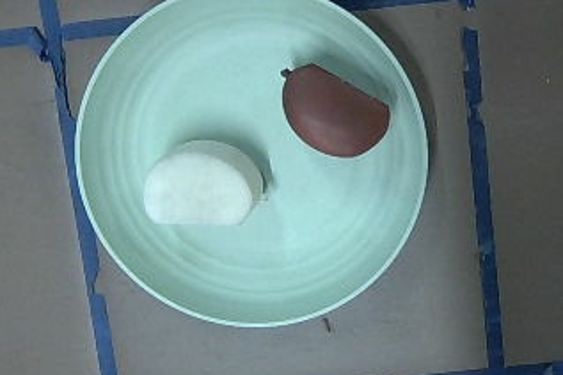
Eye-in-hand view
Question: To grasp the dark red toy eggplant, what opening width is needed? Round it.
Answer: 4 centimetres

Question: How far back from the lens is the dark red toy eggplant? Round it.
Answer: 45 centimetres

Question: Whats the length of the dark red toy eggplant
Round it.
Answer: 6 centimetres

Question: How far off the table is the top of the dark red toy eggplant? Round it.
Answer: 5 centimetres

